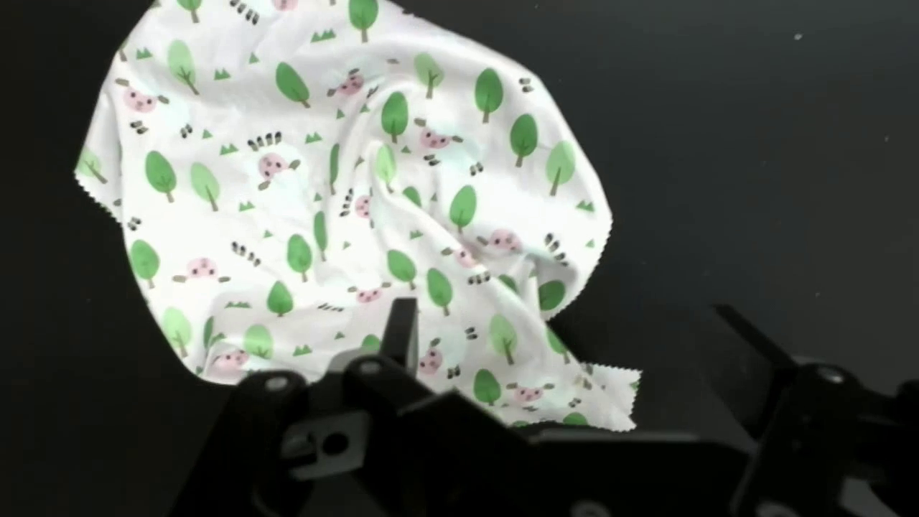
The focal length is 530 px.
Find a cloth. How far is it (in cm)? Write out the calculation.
Position in the image: (333, 164)
Opposite edges: (78, 159), (607, 235)
Span in pixels = √((607 - 78)² + (235 - 159)²) = 534 px
True span ≈ 25.3 cm
Distance from the camera = focal length × true span / span in pixels = 530 × 25.3 / 534 = 25.1 cm
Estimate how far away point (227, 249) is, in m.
0.265
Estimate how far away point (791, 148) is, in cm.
23.4
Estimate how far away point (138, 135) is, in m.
0.246
